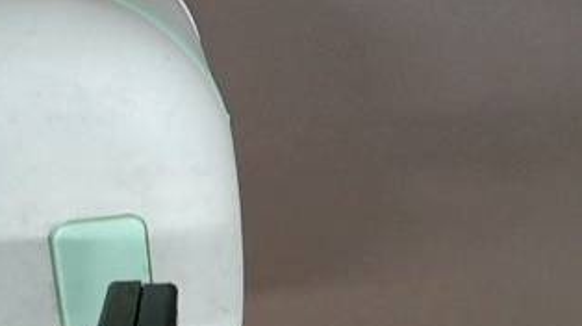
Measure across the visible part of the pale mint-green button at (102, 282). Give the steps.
Physical span ≈ 2.5 cm
Opposite edges: (57, 289), (150, 275)
Apparent span = √((150 − 57)² + (289 − 275)²) = 94 px
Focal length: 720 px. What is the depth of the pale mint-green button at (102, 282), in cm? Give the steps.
Depth = focal length × physical span / apparent span = 720 × 2.5 / 94 = 19.1 cm
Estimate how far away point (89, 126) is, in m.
0.180
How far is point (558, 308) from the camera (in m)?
0.411
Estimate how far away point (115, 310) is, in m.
0.135
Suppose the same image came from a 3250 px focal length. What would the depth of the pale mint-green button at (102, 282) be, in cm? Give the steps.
Depth = focal length × physical span / apparent span = 3250 × 2.5 / 94 = 86.4 cm
